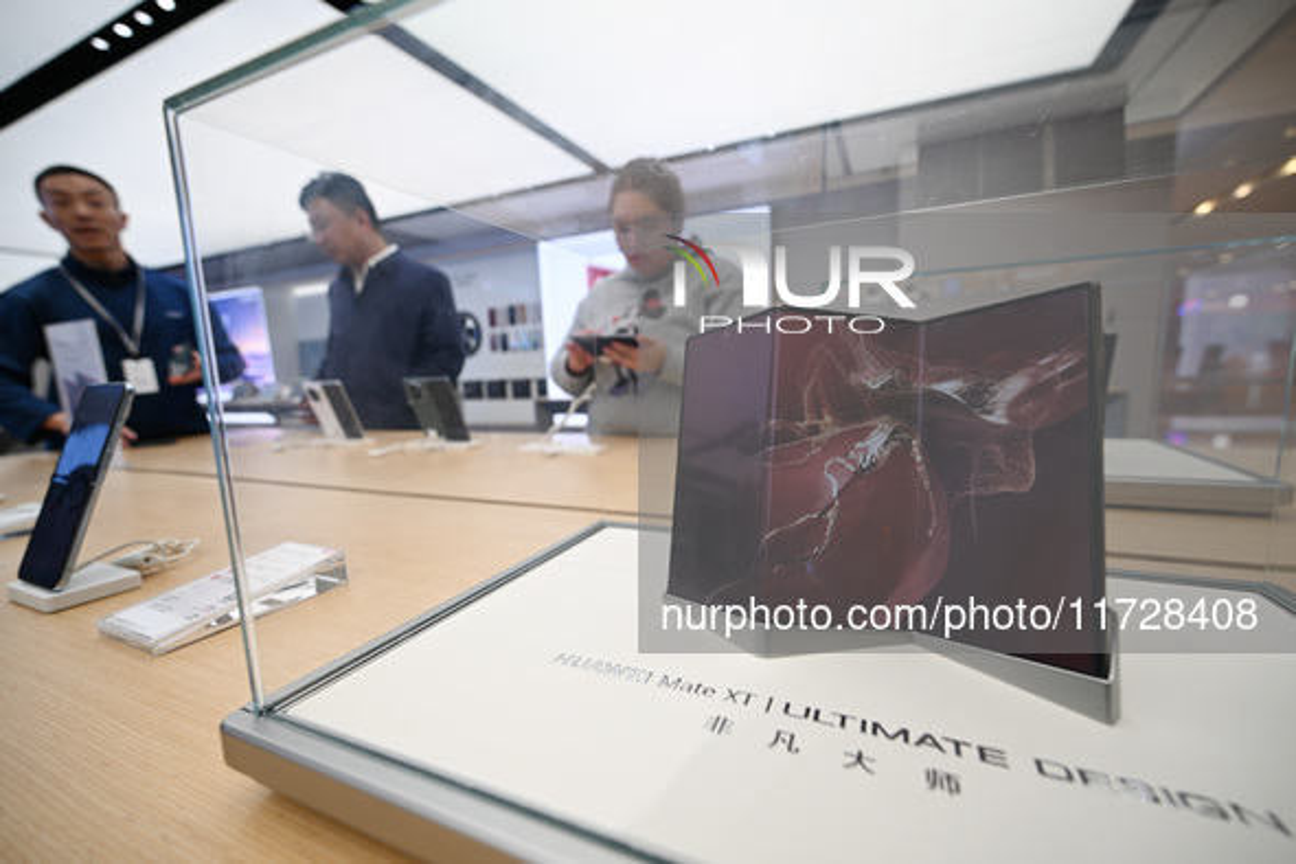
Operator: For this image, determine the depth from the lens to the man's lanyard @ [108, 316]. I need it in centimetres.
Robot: About 136.2 cm
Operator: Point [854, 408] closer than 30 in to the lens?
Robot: Yes
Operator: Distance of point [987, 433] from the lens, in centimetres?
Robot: About 38.1 cm
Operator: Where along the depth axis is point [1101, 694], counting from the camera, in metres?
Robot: About 0.354 m
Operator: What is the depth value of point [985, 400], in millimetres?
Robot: About 381 mm
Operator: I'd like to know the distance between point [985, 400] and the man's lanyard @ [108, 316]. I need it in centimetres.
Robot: About 171.7 cm
